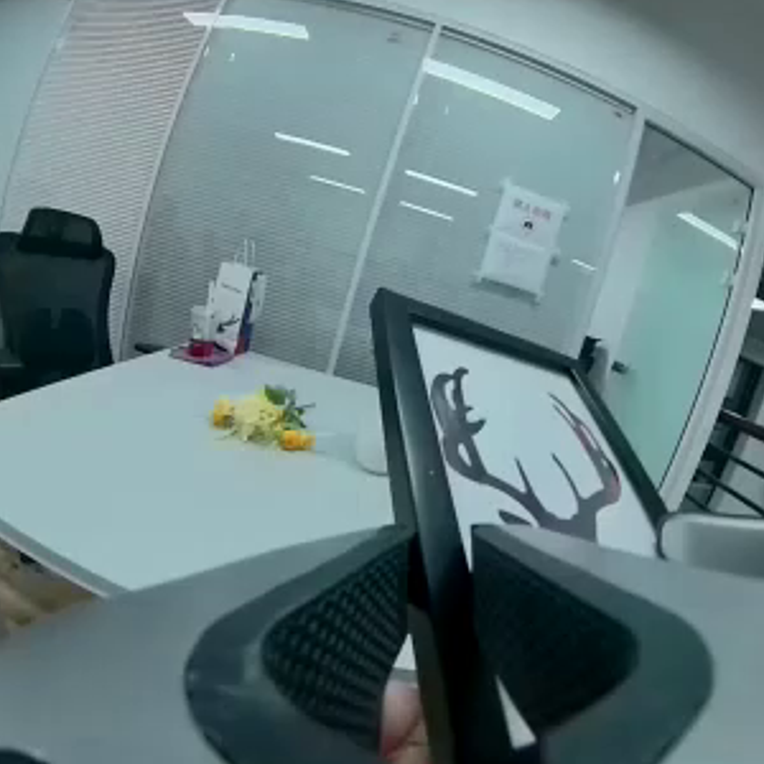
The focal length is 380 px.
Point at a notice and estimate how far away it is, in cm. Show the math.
Pixel: (515, 238)
Edge pixels: (508, 287), (538, 195)
Apparent size = √((538 − 508)² + (287 − 195)²) = 97 px
Physical size ≈ 46.9 cm
Depth = focal length × physical size ÷ apparent size = 380 × 46.9 ÷ 97 = 183.7 cm
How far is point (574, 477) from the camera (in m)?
0.155
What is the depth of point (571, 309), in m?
1.816
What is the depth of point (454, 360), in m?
0.174
